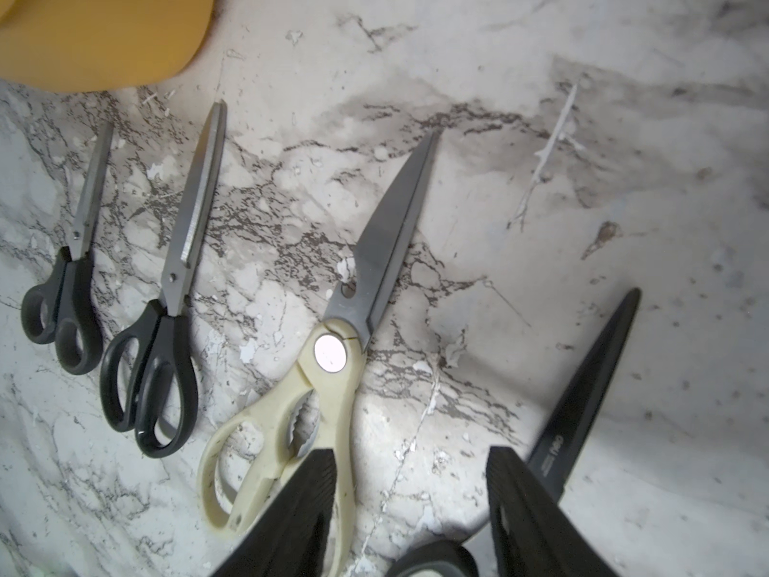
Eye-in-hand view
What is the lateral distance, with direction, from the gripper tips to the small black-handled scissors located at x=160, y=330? Left by 117 millimetres.
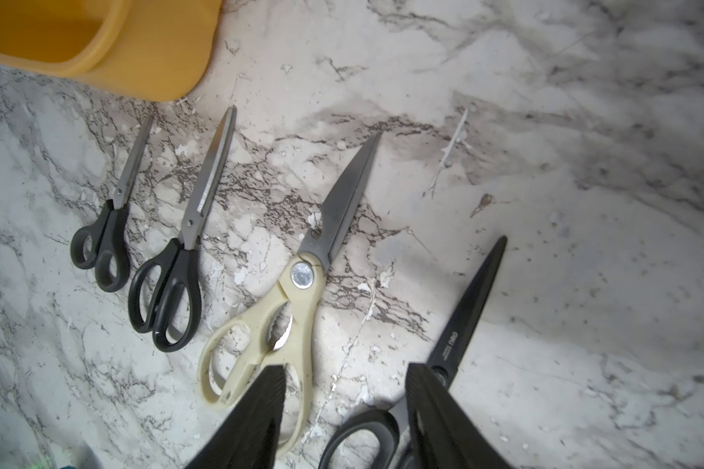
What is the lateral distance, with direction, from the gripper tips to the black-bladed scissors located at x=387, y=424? Right by 26 millimetres.
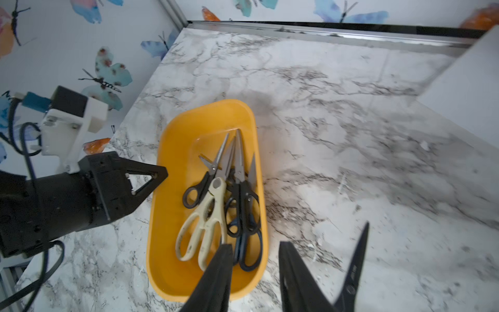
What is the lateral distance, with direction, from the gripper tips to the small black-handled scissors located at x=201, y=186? Left by 79 millimetres.
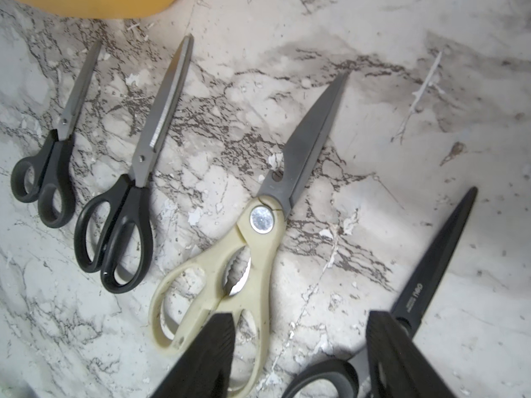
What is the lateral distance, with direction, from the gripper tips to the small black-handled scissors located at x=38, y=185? Left by 192 millimetres.
